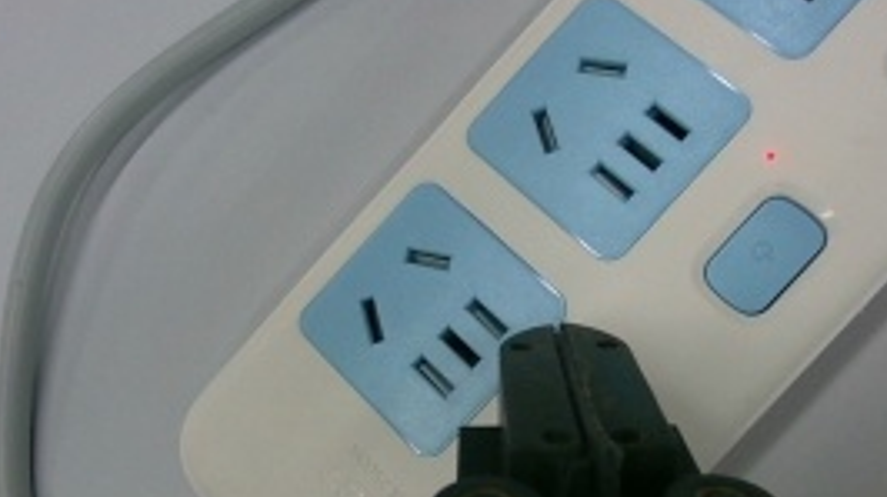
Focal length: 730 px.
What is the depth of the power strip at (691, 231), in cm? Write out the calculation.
Physical size ≈ 7.0 cm
Edge pixels: (504, 55), (820, 353)
Size in the image = √((820 − 504)² + (353 − 55)²) = 434 px
Depth = focal length × physical size ÷ size in the image = 730 × 7.0 ÷ 434 = 11.8 cm
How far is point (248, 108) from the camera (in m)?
0.166
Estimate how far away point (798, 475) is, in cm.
13.2
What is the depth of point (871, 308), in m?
0.133
